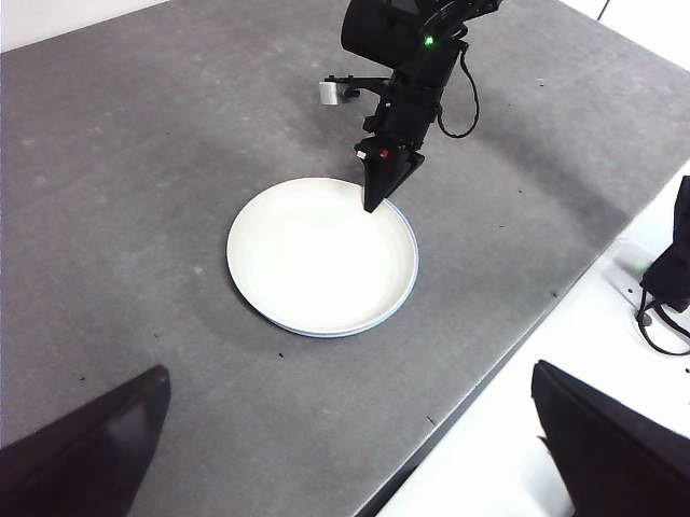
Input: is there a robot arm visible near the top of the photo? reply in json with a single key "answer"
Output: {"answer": "yes"}
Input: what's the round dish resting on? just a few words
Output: a dark grey tabletop
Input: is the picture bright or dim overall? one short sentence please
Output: the picture is bright, with the white areas looking washed out.
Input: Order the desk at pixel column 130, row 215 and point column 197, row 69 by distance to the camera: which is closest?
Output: the desk at pixel column 130, row 215
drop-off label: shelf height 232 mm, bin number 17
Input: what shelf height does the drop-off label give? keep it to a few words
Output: 232 mm
